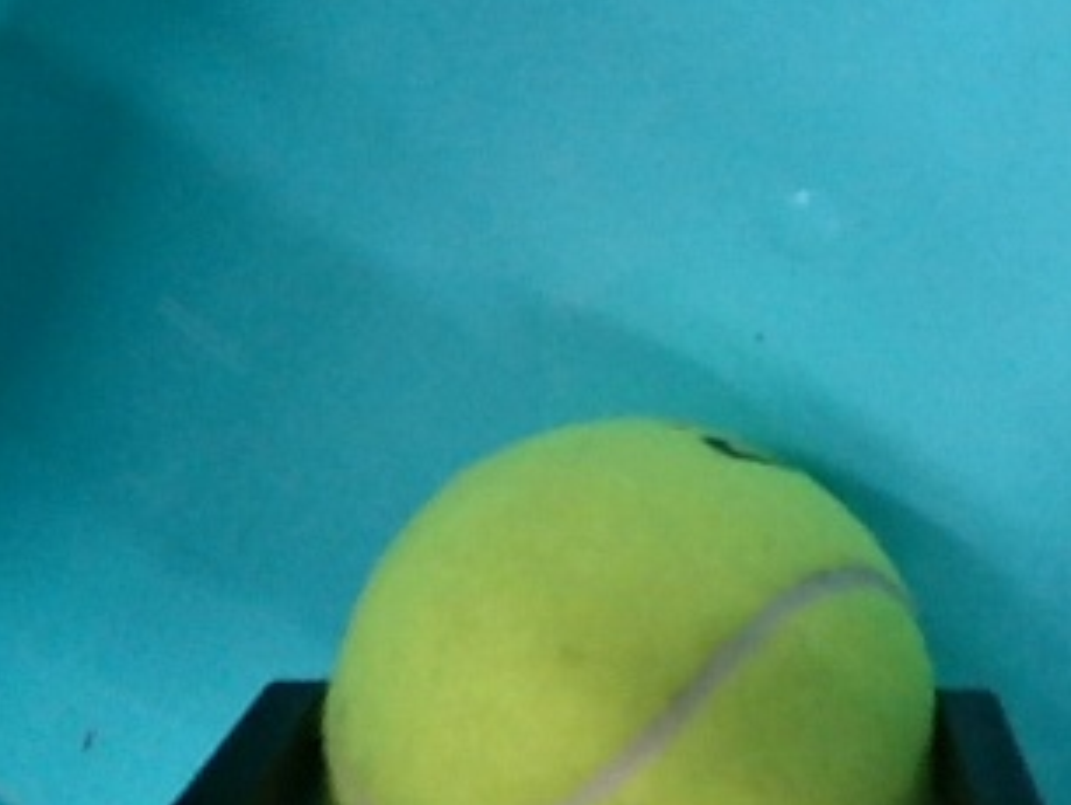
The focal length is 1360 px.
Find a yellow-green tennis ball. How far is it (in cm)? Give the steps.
Pixel: (631, 701)
Edge pixels: (327, 743), (925, 743)
Span in the image = 925 - 327 = 598 px
Real span ≈ 6.3 cm
Distance = focal length · real span / span in the image = 1360 · 6.3 / 598 = 14.3 cm
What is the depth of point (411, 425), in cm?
18.6
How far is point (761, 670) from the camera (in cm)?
13.5
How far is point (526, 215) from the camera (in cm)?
17.6
